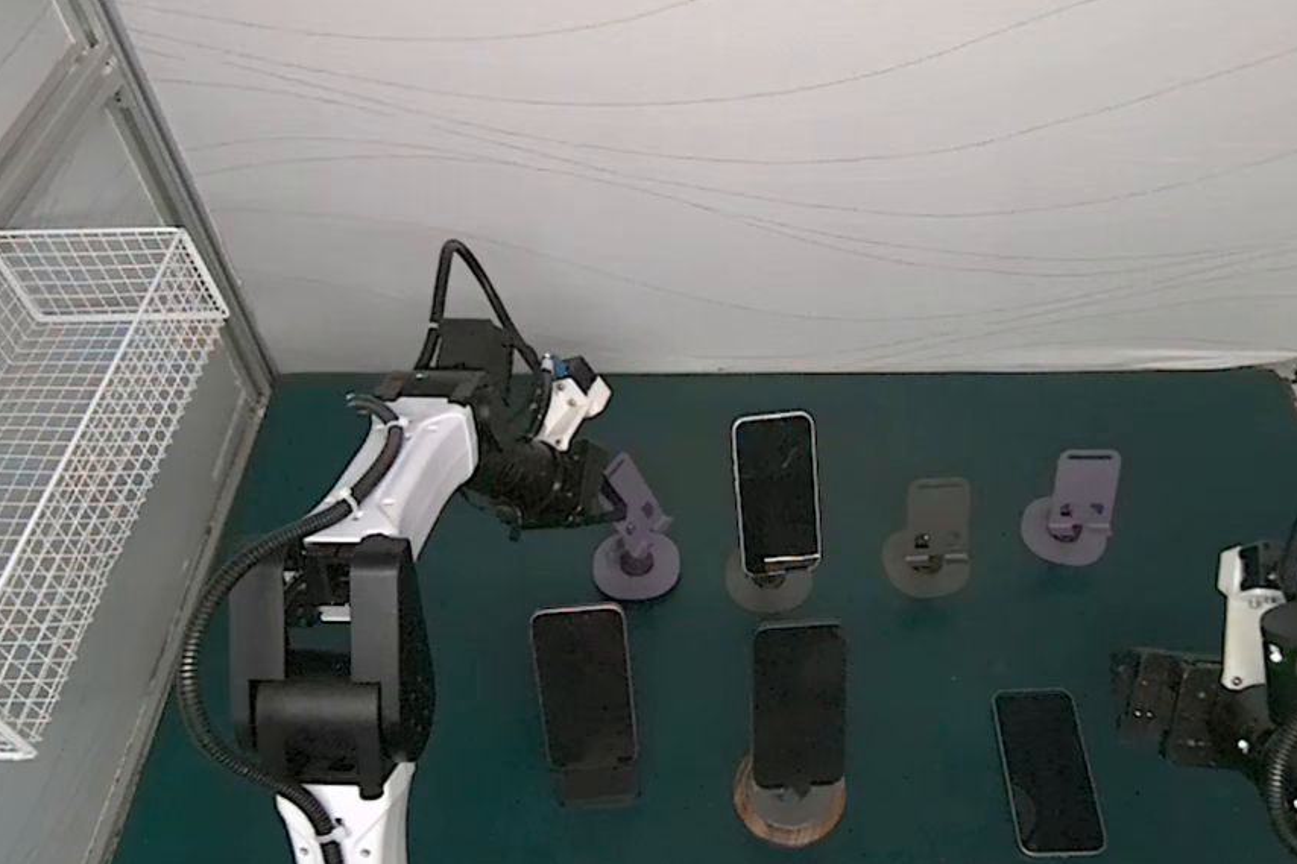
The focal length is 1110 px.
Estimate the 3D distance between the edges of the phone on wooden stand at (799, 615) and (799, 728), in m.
0.092
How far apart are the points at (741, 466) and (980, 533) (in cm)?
23.8
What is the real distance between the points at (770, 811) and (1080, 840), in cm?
24.9
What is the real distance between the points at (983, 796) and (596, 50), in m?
0.725
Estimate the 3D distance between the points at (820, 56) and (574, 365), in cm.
34.8
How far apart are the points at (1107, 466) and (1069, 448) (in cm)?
4.5
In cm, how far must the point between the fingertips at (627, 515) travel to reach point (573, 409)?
11.3
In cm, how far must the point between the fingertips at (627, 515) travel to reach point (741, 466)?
11.4
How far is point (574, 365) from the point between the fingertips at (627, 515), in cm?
14.4
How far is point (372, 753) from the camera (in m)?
0.591
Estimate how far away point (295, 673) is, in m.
0.597
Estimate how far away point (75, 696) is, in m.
0.636
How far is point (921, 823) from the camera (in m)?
0.910
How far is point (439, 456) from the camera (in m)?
0.714
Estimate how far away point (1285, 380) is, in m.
1.267
